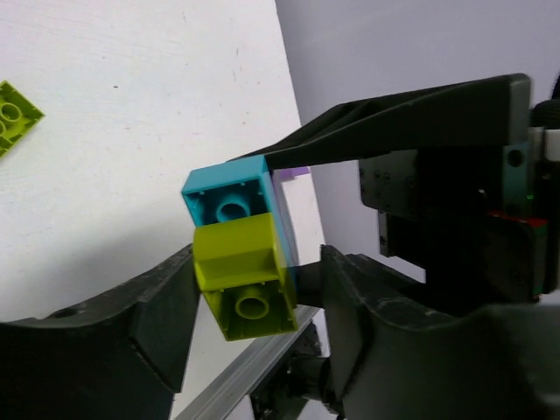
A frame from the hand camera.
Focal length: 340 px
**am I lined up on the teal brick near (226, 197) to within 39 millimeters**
Yes.

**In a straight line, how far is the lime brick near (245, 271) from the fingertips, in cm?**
2.0 centimeters.

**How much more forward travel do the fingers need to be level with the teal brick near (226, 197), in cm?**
1.0 centimeters along the approach axis.

